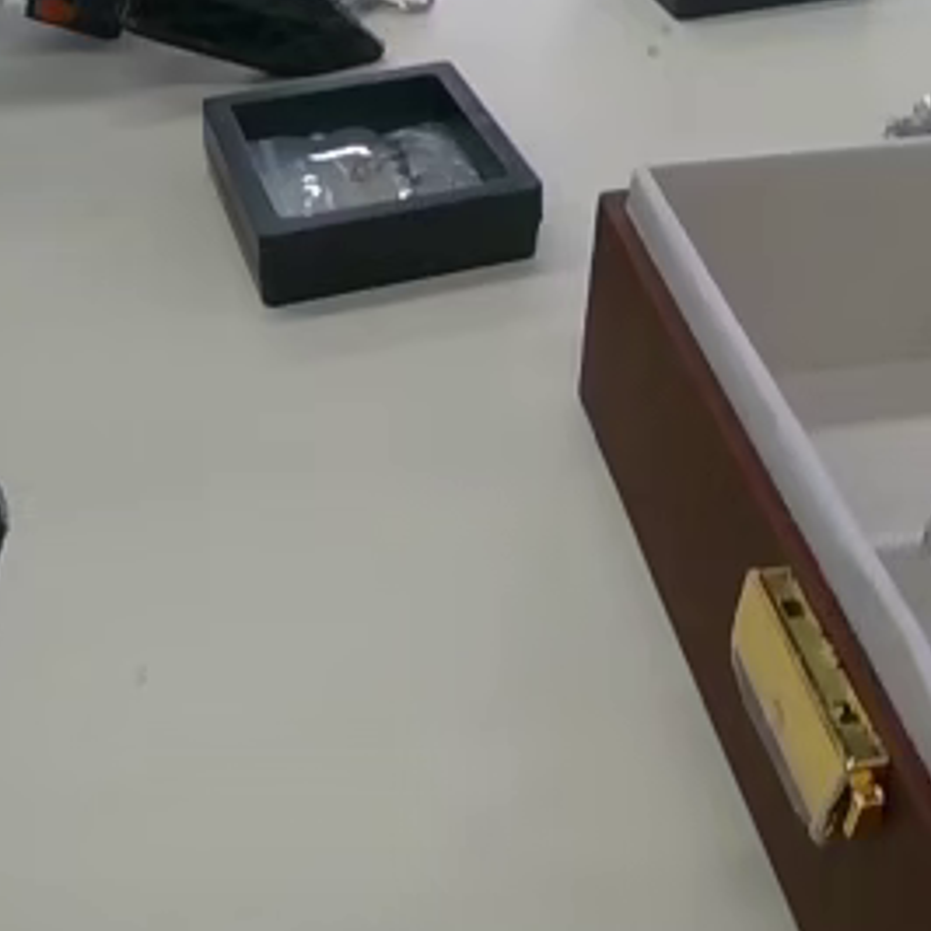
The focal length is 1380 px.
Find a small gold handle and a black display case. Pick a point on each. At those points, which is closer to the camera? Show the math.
Small gold handle: at (827, 750), depth: about 17.3 cm
Black display case: at (358, 183), depth: about 34.5 cm
Compare the depths: 17.3 < 34.5
Closer: small gold handle
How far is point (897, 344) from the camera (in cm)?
28.2
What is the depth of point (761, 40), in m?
0.42
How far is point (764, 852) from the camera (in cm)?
21.2
